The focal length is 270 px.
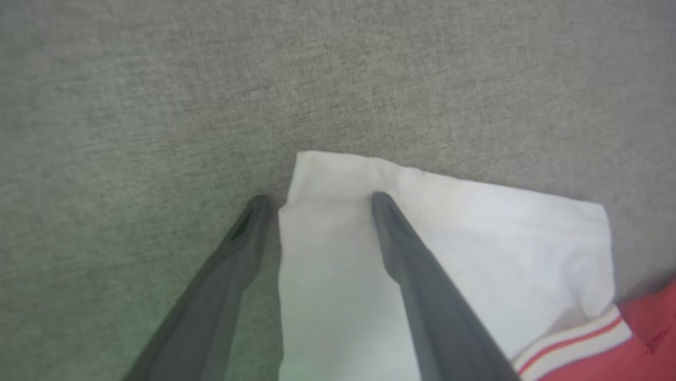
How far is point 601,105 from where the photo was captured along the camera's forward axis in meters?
0.116

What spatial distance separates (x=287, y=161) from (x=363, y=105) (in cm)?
3.3

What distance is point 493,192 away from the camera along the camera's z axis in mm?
105

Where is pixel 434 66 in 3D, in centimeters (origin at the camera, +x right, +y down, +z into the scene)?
(3.6, -4.6, 9.7)

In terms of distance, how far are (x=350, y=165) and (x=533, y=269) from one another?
92mm

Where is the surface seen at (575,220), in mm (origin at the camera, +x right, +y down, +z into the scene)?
(102, 13, 113)

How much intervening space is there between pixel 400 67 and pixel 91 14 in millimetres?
100

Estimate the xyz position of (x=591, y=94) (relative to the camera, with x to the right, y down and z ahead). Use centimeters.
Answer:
(11.3, -4.3, 11.4)

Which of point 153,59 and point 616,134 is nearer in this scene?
point 153,59

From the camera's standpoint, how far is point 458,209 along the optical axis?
0.104m

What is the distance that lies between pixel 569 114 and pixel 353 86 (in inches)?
3.84

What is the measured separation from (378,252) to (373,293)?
0.016 meters

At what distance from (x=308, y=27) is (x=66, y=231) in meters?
0.100

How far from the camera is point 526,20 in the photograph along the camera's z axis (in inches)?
4.07

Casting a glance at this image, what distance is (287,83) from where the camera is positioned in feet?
0.284

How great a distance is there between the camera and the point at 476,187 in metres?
0.104

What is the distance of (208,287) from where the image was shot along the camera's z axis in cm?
6.5

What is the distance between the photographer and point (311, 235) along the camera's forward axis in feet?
0.308

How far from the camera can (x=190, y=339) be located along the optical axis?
5.7 cm

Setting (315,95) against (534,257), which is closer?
(315,95)

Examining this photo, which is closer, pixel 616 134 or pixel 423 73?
pixel 423 73
